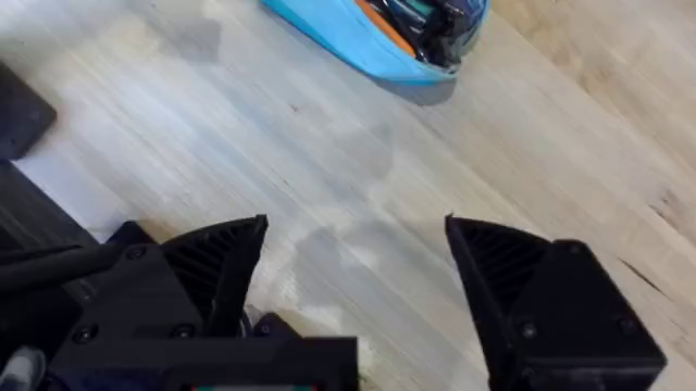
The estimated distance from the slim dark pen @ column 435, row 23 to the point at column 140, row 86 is 30.7cm.
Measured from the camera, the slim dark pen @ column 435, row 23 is 38.4cm away.
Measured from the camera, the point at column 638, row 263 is 40.4cm away.
